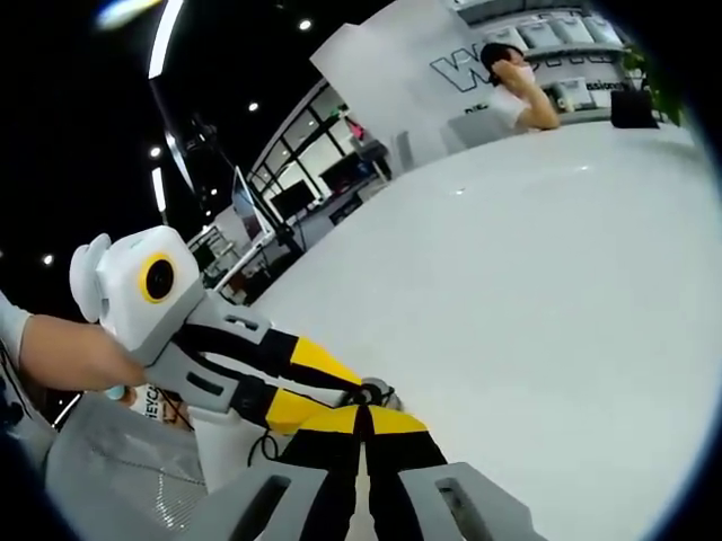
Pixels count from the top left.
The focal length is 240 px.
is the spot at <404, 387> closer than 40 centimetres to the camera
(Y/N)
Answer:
Y
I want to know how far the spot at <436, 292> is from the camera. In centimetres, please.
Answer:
21.6 centimetres
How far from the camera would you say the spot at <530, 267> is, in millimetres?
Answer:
165 millimetres
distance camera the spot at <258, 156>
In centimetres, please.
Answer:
365.5 centimetres
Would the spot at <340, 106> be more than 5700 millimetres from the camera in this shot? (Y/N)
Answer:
N
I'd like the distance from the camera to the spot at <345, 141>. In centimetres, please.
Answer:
305.5 centimetres
